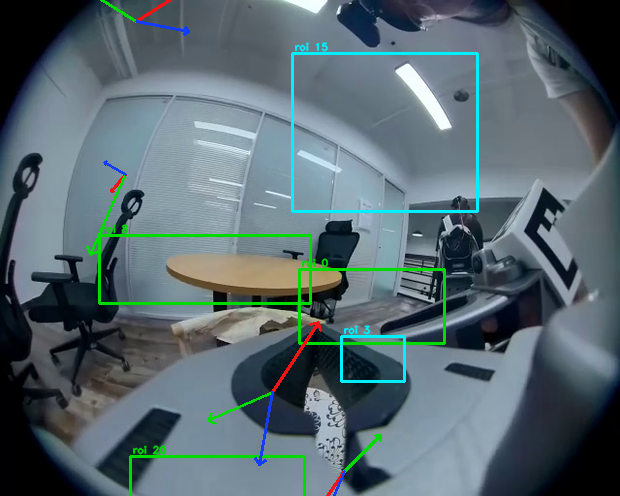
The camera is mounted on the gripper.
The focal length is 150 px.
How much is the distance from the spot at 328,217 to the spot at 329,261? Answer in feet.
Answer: about 2.9 feet
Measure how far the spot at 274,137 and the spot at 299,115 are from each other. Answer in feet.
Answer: about 1.8 feet
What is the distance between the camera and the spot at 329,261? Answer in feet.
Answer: about 3.6 feet
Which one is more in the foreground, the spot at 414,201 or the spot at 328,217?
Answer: the spot at 328,217
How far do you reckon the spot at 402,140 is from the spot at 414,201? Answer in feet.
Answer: about 4.7 feet
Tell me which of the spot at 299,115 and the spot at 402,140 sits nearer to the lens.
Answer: the spot at 299,115
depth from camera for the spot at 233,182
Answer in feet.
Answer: about 4.1 feet
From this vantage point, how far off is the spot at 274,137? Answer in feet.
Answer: about 4.6 feet
